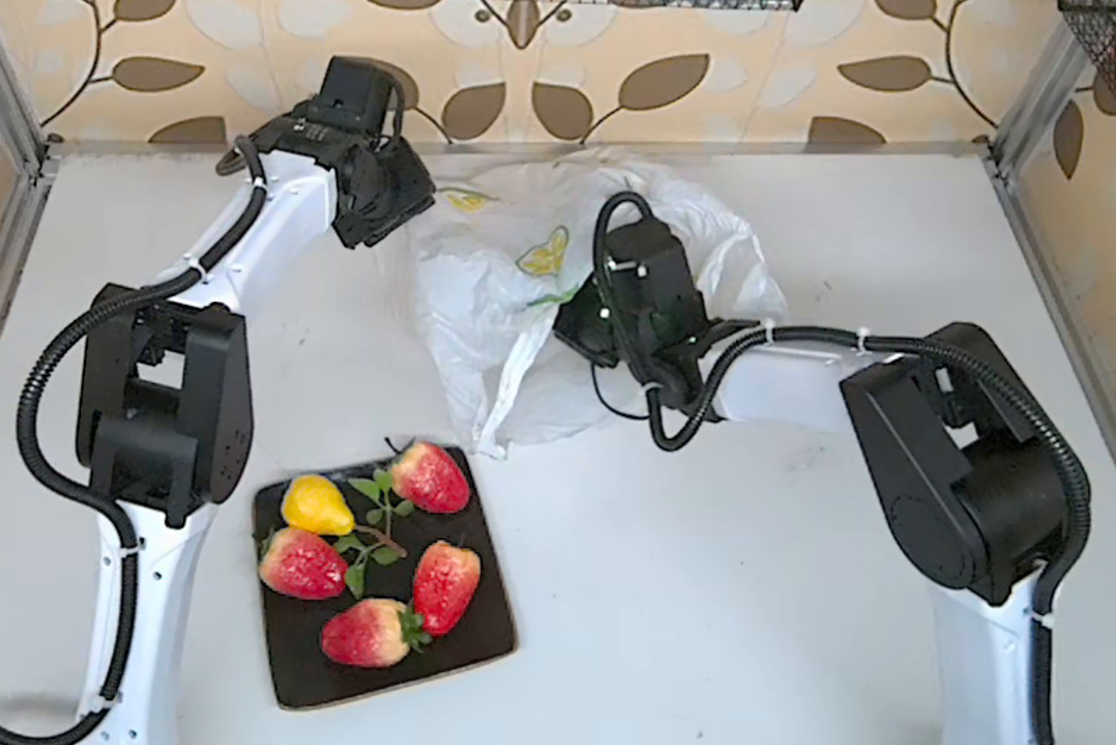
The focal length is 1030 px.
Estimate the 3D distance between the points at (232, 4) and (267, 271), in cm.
52.2
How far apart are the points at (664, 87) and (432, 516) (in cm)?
57.7
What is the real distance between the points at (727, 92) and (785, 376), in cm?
60.9
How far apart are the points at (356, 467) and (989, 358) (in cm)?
56.2
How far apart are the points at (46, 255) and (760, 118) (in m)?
0.84
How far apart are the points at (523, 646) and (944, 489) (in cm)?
43.1
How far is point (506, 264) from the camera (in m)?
0.92
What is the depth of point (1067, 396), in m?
1.02
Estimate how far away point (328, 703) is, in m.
0.82
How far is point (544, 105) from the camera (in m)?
1.23
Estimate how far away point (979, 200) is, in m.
1.19
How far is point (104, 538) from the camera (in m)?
0.63
